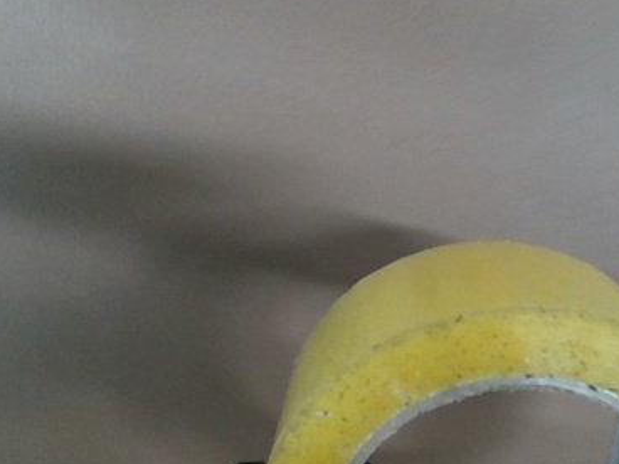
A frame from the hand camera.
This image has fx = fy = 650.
Is point (554, 105) or is point (360, 338) the farther one from the camera? Answer: point (554, 105)
How far does the camera sit from the tape at (522, 442) in meters? Round it. Answer: 0.25 m
Report the depth value at point (463, 148). Use meters. Round it. Answer: 0.24 m
